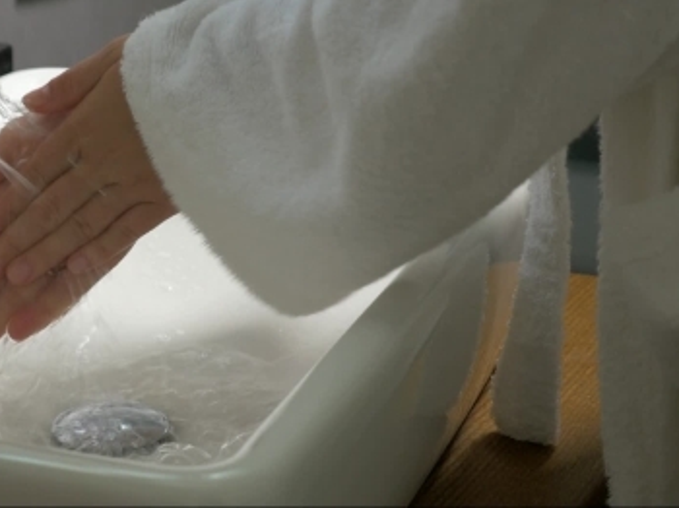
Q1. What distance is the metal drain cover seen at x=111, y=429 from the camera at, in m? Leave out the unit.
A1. 1.199

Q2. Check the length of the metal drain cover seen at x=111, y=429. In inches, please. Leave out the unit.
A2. 2.5

